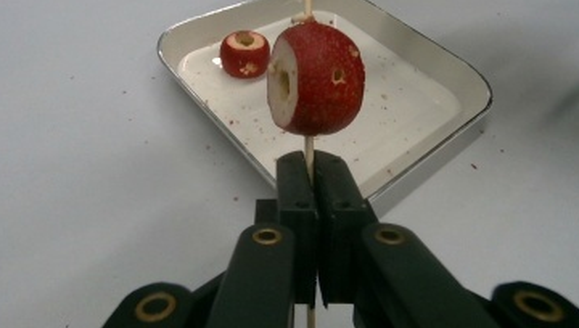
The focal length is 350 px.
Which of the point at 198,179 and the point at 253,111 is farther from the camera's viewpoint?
the point at 253,111

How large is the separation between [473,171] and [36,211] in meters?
0.209

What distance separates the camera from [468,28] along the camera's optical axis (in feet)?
0.919

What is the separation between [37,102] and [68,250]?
92mm

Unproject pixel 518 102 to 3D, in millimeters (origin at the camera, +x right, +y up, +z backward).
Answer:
(147, 40, -229)

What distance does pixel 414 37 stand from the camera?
0.229 meters

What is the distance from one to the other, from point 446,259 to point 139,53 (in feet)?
0.661

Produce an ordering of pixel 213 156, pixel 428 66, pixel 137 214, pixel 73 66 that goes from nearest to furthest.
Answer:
pixel 137 214 < pixel 213 156 < pixel 73 66 < pixel 428 66

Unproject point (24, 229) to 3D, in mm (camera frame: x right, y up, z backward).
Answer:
(-107, -26, -136)

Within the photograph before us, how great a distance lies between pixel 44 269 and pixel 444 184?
18.2cm

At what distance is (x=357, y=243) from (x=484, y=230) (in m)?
0.125

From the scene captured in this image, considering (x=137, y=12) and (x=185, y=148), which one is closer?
(x=185, y=148)

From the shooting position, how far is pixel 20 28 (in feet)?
0.690

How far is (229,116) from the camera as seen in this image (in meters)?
0.184

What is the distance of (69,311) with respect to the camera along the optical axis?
0.396ft

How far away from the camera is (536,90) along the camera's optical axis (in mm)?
239

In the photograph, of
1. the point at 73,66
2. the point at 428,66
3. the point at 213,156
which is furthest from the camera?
the point at 428,66

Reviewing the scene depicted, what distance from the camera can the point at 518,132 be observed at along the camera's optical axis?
211 mm

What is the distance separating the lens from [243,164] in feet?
0.556

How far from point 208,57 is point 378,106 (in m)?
0.107

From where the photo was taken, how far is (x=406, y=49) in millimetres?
234

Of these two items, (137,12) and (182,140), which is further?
(137,12)

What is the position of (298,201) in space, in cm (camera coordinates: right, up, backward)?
(0.2, -0.8, -7.7)
